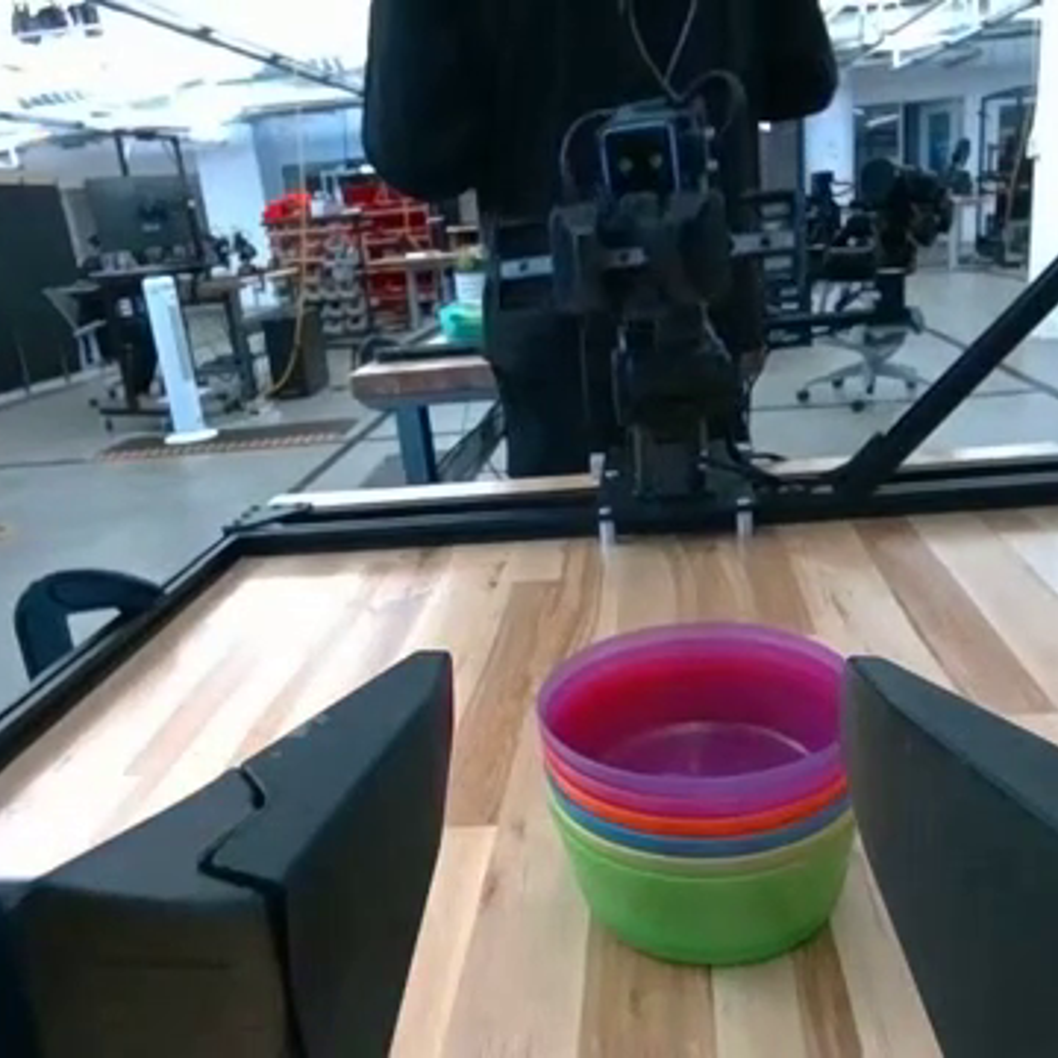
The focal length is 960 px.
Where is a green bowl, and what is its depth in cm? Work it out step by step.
Pixel: (724, 921)
Edges: (581, 883), (837, 898)
Size in the image = sqrt((837 - 581)^2 + (898 - 883)^2) = 256 px
Actual size: about 8.9 cm
Distance from the camera = focal length * actual size / size in the image = 960 * 8.9 / 256 = 33.4 cm
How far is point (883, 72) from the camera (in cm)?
465.0
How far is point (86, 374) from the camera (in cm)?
544.2
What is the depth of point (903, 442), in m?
0.728
